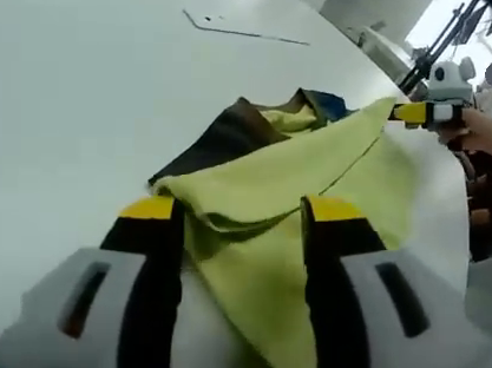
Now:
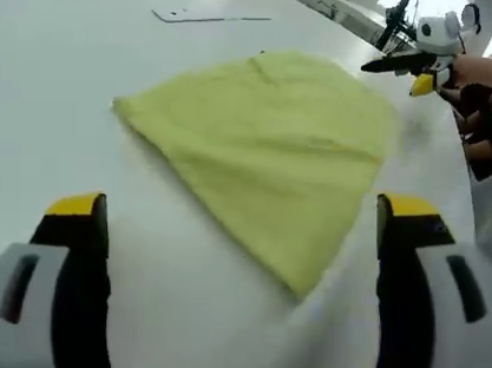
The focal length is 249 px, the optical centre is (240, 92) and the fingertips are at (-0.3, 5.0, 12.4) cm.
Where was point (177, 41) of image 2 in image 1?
[206, 57]
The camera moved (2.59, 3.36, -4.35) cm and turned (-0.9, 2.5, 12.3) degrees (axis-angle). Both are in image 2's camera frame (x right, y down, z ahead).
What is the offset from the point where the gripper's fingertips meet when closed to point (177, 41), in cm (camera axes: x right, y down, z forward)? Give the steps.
Same point in image 1: (206, 57)
Lens distortion: small
With the camera's turn undone = (206, 57) rotated by (0.9, -2.5, -12.3) degrees = (188, 62)
Disparity in y = 62 - 41 = 21 px
Pixels from centre = 62 - 92 = -30 px
Depth = (focal length * move down - pixels from centre * move ahead) / disparity = (249 * 3.36 - (-30) * (-4.35)) / 21 = (836.64 - 130.5) / 21 = 706.14 / 21 = 33.6 cm
Right of the camera ≈ -8.8 cm
Down from the camera ≈ -7.1 cm
From the fingertips = (right, down, depth) - fingertips = (-8.8, -7.1, 33.6) - (-0.3, 5.0, 12.4) = (-8.5, -12.1, 21.2) cm
Between the fingers? no
